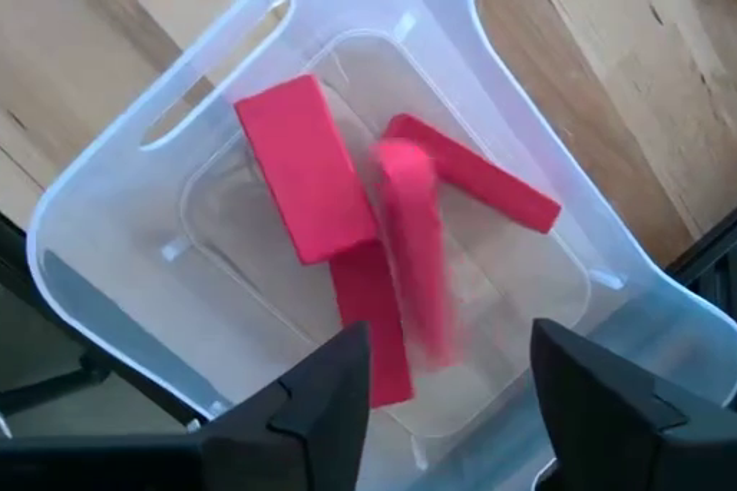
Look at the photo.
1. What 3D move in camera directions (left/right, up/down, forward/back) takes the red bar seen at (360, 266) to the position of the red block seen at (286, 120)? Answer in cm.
Left 2.2 centimetres, up 4.9 centimetres, back 2.5 centimetres
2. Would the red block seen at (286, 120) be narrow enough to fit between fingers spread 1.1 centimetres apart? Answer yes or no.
No
